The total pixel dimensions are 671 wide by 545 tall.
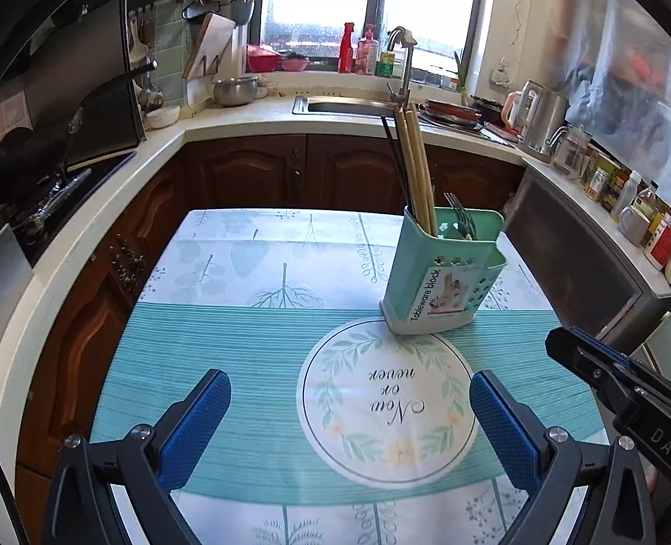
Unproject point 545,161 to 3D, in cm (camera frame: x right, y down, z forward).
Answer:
(77.7, -43.7, 79.6)

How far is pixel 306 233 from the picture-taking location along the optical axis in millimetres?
471

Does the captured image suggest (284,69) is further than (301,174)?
Yes

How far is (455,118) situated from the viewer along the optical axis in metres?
0.862

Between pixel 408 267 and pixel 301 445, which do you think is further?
pixel 408 267

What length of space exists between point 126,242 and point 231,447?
1.439 feet

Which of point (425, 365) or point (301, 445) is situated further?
point (425, 365)

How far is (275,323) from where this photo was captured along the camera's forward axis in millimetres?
333

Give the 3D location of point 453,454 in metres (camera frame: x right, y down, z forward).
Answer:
(0.118, 0.182, 0.226)

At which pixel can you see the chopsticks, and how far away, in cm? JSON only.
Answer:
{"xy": [413, 175], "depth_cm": 24.3}

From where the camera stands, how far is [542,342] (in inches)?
13.24

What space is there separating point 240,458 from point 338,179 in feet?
2.502

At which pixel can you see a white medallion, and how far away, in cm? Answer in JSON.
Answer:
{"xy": [388, 399], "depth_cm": 27.2}

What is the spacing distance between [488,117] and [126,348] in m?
1.468

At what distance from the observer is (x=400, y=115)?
22.4 centimetres

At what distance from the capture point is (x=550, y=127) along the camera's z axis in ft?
2.372

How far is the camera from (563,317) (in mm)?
632

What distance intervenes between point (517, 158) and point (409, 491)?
100.4cm

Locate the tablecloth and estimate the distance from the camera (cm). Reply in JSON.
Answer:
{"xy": [237, 348], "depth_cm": 30.2}

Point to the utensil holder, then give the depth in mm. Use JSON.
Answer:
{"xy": [441, 274], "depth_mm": 263}

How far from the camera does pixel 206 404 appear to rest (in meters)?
0.088
